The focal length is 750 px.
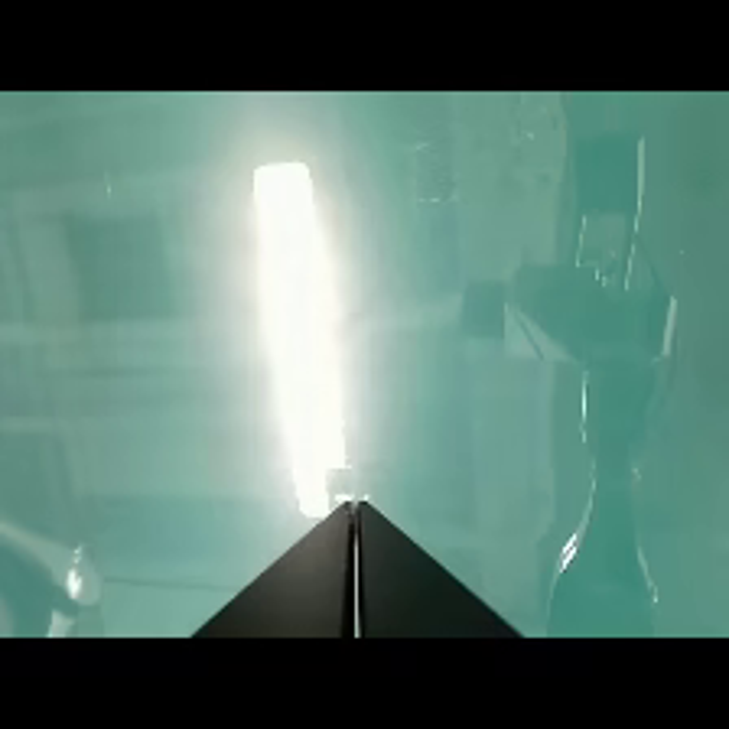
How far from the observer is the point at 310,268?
0.33 metres

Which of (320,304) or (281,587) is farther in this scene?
(320,304)

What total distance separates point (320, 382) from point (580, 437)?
0.12 meters

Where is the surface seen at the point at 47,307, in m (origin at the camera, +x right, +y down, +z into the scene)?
(-0.133, -0.048, 0.370)

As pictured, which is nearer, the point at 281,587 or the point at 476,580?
the point at 281,587

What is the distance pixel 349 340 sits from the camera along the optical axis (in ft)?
1.09

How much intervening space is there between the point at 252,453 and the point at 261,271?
0.291 ft

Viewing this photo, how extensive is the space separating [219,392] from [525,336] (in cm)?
14.3

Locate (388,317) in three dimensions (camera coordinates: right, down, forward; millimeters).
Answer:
(31, -38, 323)

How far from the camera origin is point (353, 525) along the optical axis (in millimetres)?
180

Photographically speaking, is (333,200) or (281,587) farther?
(333,200)

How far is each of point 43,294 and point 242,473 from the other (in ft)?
0.43

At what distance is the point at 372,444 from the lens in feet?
1.13

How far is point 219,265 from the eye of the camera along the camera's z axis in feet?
1.11

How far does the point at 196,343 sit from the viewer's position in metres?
0.35

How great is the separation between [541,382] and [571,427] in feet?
0.08

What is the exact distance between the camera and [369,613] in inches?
5.74

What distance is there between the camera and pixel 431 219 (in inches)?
12.03

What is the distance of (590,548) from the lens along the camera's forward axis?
328 millimetres

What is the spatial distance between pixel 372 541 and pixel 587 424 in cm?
17.8

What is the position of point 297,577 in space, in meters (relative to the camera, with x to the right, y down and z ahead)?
(-0.004, 0.034, 0.149)
